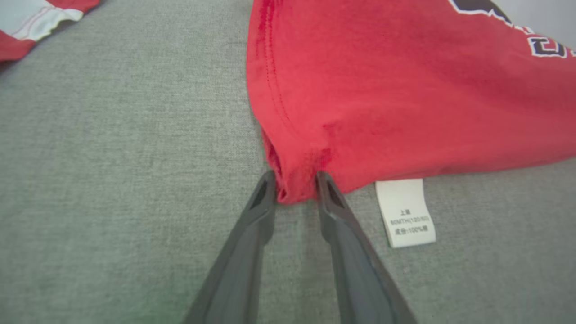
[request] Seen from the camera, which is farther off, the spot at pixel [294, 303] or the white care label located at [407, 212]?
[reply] It would be the white care label located at [407, 212].
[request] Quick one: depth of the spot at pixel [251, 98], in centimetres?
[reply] Estimated at 12.2 centimetres.
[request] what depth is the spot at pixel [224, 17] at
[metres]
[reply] Roughly 0.164 metres from the viewpoint.
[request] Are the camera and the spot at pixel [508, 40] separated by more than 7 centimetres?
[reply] yep
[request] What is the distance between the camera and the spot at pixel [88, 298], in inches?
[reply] Roughly 2.9 inches.
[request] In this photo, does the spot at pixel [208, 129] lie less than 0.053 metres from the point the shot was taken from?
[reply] nope
